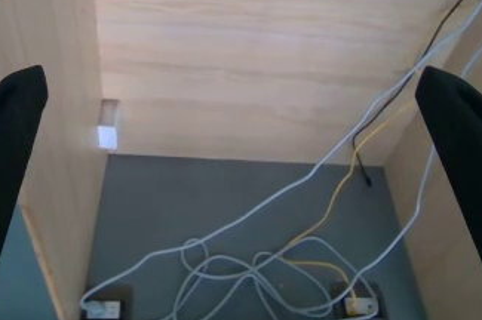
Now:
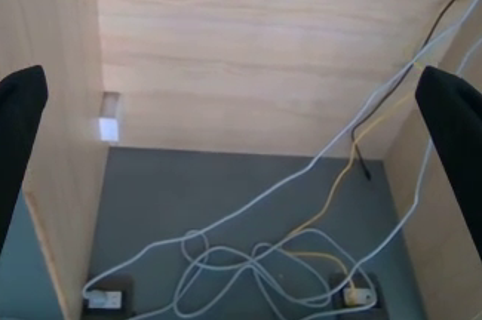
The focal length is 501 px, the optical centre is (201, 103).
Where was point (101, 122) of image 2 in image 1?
[100, 129]
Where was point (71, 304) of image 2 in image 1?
[69, 315]
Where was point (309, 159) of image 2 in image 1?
[310, 166]
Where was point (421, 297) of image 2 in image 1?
[424, 306]
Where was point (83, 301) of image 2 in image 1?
[81, 312]
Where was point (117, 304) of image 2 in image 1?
[116, 314]
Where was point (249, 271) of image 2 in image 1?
[250, 281]
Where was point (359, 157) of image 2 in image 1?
[360, 164]
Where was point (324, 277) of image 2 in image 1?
[325, 287]
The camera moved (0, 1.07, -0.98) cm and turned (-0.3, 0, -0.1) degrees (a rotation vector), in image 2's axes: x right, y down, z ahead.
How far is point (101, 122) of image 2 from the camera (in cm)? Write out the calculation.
Match in image 1: (100, 129)
Lens distortion: small
Corrected for the turn = (100, 129) rotated by (0.3, 0, 0.1) degrees = (100, 126)
Parallax in y = 126 - 122 = 4 px, too small to triangulate
Estimated depth ≈ 105.9 cm
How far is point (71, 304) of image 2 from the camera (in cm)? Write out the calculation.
Match in image 1: (69, 315)
Lens distortion: small
Corrected for the turn = (69, 315) rotated by (0.3, 0, 0.1) degrees = (69, 312)
Parallax in y = 312 - 304 = 8 px, too small to triangulate
Estimated depth ≈ 88.9 cm
